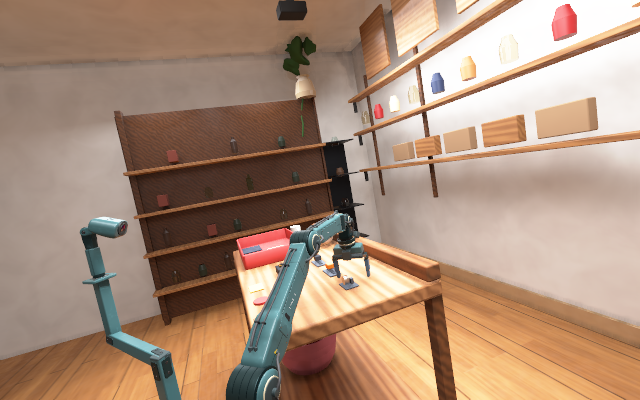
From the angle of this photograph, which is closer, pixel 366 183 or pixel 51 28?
pixel 51 28

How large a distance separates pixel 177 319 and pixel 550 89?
169.66 inches

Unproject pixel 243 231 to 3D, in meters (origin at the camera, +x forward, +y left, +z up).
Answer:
(3.739, 0.964, -0.397)

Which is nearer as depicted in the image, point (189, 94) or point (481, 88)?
point (481, 88)

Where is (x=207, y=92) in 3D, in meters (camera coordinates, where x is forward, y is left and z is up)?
(3.954, 1.499, 1.432)

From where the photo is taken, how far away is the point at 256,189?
12.512 ft

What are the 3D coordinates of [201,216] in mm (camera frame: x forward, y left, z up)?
(3611, 1442, -201)

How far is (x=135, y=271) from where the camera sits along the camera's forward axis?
3.753 m

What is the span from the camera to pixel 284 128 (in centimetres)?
390.4

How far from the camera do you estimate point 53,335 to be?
350.0 centimetres

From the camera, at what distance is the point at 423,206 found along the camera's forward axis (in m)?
3.699

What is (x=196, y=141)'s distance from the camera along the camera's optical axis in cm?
356.3

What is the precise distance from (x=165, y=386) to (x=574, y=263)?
270.0 cm

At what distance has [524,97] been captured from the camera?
229.2 centimetres

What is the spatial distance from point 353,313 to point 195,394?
196.4 cm

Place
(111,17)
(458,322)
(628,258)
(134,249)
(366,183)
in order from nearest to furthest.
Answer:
(628,258), (458,322), (111,17), (134,249), (366,183)

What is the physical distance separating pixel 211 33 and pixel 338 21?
1.497 metres

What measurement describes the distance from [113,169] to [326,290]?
3660mm

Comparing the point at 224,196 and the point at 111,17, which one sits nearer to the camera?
the point at 111,17

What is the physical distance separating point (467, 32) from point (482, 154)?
0.940 metres

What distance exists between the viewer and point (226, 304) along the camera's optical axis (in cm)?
379.4

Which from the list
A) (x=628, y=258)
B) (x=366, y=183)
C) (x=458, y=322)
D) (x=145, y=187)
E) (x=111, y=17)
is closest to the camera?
(x=628, y=258)

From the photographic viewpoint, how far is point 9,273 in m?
3.348
